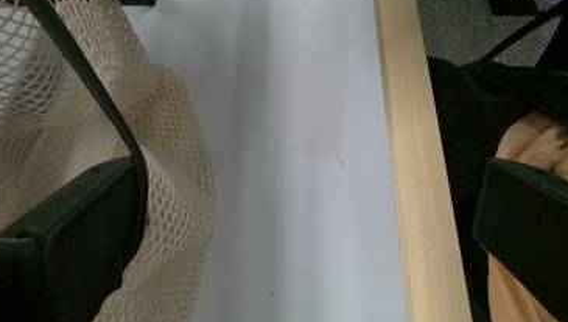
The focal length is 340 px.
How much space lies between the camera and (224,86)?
28.9 cm

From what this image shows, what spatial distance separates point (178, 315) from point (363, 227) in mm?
137

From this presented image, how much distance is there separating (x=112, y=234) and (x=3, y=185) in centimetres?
26.1

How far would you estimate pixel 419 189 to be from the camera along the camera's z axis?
0.817 ft

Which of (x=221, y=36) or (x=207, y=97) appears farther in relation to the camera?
(x=221, y=36)

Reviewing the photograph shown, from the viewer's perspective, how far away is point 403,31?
1.008ft

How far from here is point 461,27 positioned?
0.997 metres

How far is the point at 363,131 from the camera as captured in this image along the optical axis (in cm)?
26.7

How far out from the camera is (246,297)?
0.226m

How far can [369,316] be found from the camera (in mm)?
219

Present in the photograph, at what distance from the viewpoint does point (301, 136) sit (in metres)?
0.268

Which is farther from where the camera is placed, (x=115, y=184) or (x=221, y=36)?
(x=221, y=36)

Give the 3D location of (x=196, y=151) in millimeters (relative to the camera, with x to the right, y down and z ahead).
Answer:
(-69, -8, 265)

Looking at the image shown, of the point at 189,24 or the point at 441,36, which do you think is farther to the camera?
the point at 441,36

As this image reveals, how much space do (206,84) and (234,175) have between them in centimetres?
8.9

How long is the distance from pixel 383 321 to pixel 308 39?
0.765 ft

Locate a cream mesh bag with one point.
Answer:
[45, 66]

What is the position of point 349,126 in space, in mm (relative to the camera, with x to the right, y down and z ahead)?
(52, -28, 269)
